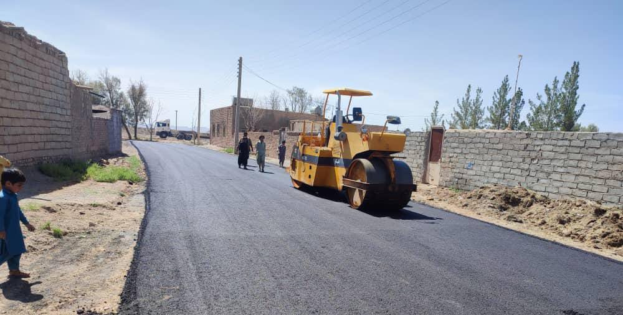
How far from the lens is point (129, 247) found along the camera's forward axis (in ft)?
17.1

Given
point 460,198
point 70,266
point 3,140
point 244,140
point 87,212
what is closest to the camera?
point 70,266

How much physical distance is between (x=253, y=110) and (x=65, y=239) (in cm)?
3859

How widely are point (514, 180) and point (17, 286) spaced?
1132 cm

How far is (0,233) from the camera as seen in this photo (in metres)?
3.70

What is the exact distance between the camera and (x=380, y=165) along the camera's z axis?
8812 millimetres

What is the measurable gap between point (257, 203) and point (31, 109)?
22.3ft

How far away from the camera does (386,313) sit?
143 inches

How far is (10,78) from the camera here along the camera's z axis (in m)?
8.89

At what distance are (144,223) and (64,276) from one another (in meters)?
2.32

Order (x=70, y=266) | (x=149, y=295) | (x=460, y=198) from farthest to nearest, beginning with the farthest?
(x=460, y=198), (x=70, y=266), (x=149, y=295)

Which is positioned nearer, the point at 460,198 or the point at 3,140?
the point at 3,140

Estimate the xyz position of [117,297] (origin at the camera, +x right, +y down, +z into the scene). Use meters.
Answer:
(-1.93, 1.39, 3.64)

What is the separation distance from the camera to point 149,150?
25.6m

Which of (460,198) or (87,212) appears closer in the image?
(87,212)

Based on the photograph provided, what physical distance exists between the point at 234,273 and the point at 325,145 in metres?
7.21

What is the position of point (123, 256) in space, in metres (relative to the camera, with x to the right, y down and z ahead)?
(-2.48, 1.31, 4.82)

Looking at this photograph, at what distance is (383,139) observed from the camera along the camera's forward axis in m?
8.83

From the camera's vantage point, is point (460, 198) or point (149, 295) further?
point (460, 198)

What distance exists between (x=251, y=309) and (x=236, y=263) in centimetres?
125

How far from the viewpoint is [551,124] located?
82.3 feet

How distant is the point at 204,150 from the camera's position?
32469 millimetres

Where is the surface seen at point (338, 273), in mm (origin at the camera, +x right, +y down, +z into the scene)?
(339, 1451, 4570)
